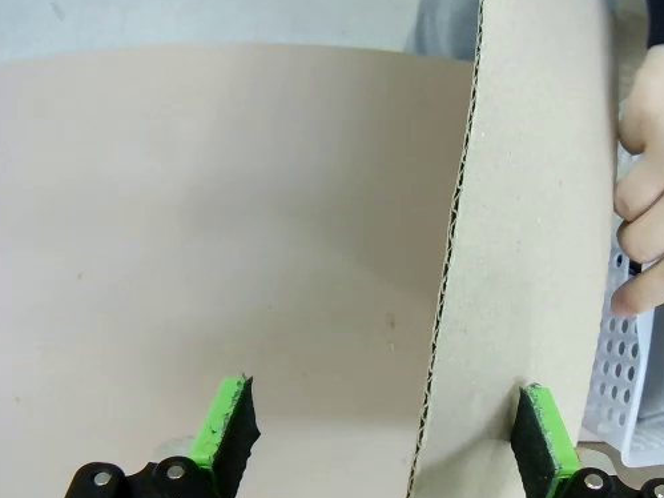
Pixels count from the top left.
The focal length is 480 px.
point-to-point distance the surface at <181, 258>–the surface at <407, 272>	13.7 cm
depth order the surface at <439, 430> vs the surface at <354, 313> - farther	The surface at <354, 313>
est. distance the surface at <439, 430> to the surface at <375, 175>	19.8 cm
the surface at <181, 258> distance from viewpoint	27.9 cm
